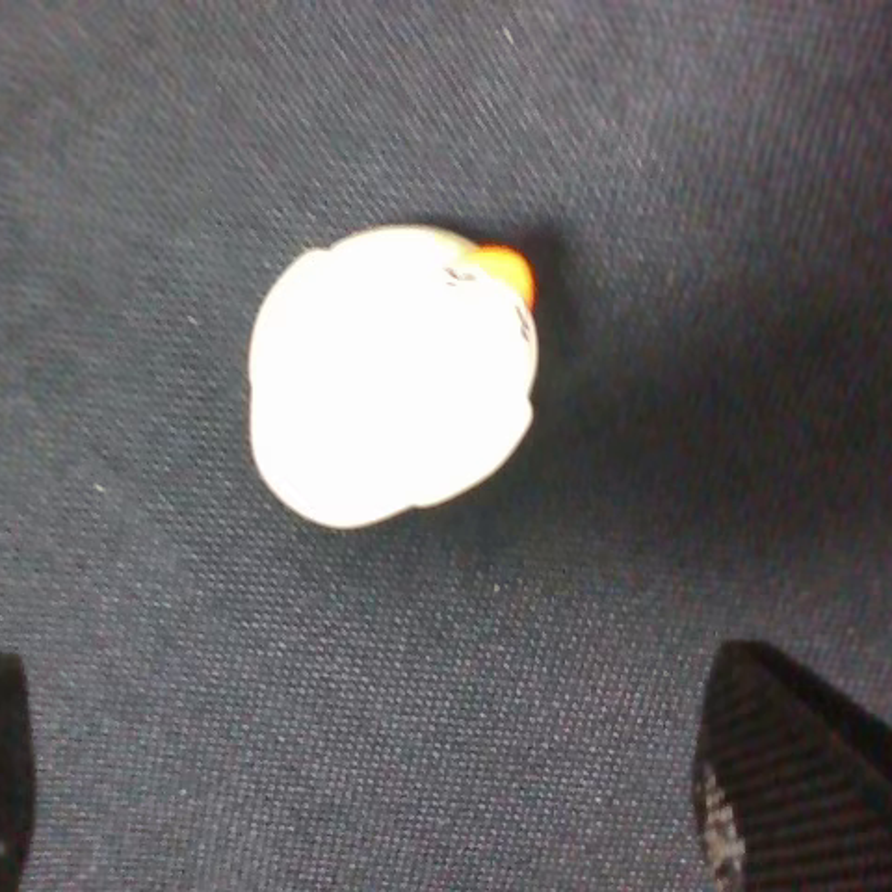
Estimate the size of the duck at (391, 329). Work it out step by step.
Real span ≈ 4.6 cm
Endpoints: (389, 227), (397, 515)
Span in the image = sqrt((397 - 389)^2 + (515 - 227)^2) = 288 px
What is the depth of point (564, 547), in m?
0.206
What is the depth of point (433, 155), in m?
0.187
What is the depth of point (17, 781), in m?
0.119
